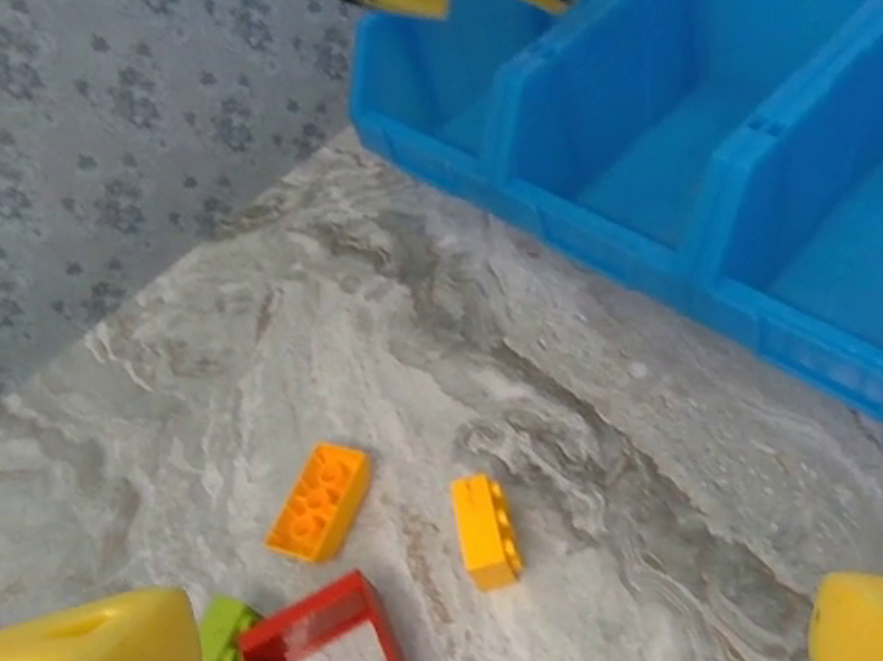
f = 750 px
Straight-line range from the fingertips to the orange lego @ [311, 527]: 32.0 cm.
To grasp the blue bin @ [834, 150], the jaws have to slide right.
The left-right offset of the red lego @ [307, 627] with respect to the end effector is 9.0 cm left.
